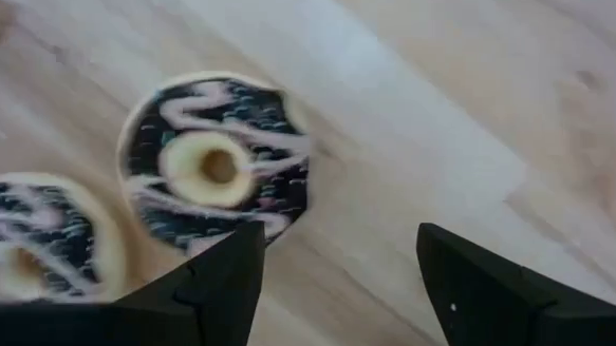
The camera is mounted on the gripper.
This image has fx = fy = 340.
Seen from the camera, the surface at (333,102) lies at a depth of 162 mm.
The distance between the camera and the surface at (181,125) comes out to 135 mm.
Measured point to point, the surface at (185,98) and the surface at (333,102) are 66 mm apart.
When the surface at (612,265) and the surface at (257,232) are compared by distance to the camera, the closer is the surface at (257,232).
Seen from the camera, the surface at (394,197) lies at a depth of 168 mm.
Between the surface at (241,20) and the surface at (185,98), the one lying at greater depth is the surface at (241,20).
distance from the surface at (257,232) to the surface at (181,125) is roughly 63 mm
